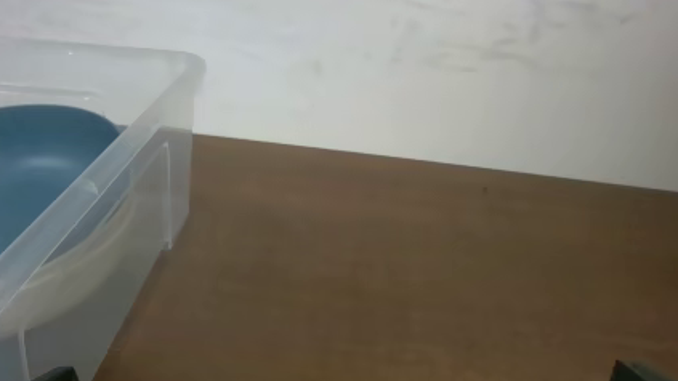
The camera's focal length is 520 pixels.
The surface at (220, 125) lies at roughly 25.1 inches from the camera.
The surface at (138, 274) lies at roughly 14.0 inches from the camera.
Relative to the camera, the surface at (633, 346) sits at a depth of 14.5 inches.
